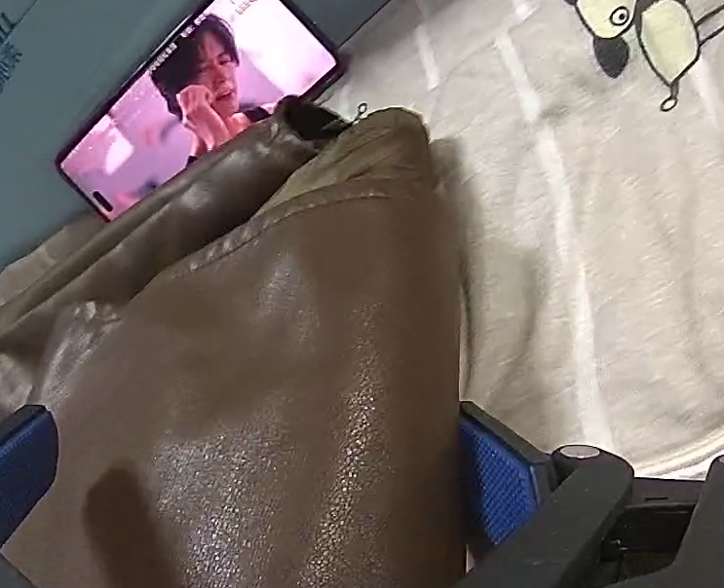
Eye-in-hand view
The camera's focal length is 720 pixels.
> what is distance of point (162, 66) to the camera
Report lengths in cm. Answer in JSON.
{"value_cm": 35.8}
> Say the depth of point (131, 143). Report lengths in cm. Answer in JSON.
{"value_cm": 37.6}
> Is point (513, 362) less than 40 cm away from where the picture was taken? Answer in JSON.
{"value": true}
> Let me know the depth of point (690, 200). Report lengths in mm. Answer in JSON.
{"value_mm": 147}
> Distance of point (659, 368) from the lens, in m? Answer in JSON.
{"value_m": 0.133}
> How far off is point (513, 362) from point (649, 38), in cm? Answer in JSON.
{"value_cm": 9.2}
